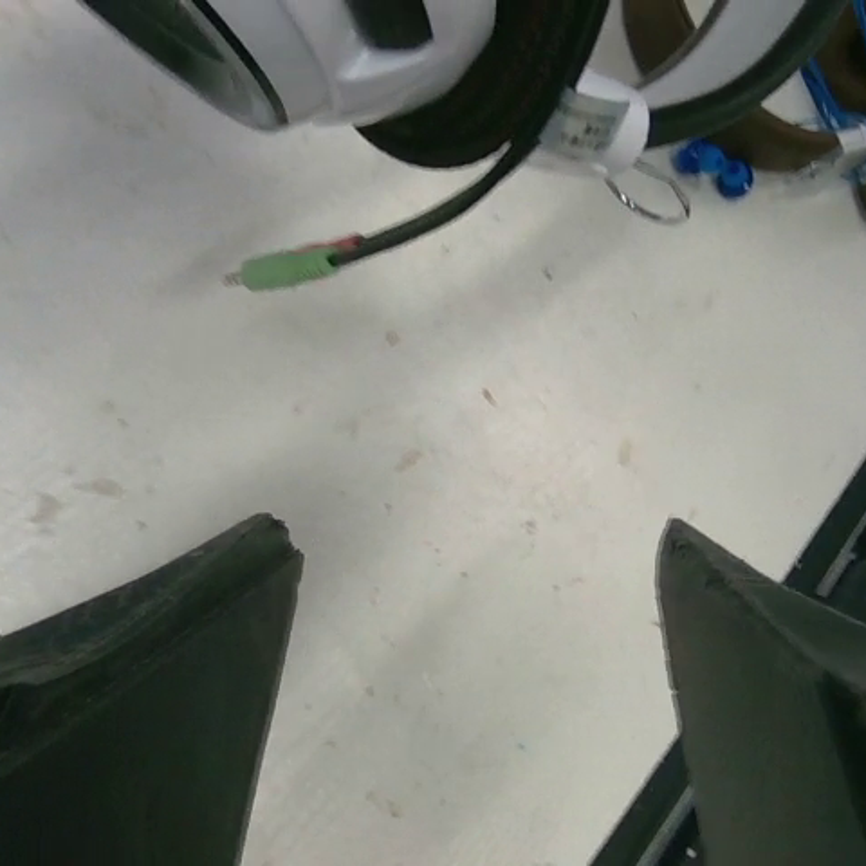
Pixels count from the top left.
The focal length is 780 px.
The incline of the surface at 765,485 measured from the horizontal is 0°.
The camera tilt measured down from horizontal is 63°.
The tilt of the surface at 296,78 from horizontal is 68°.
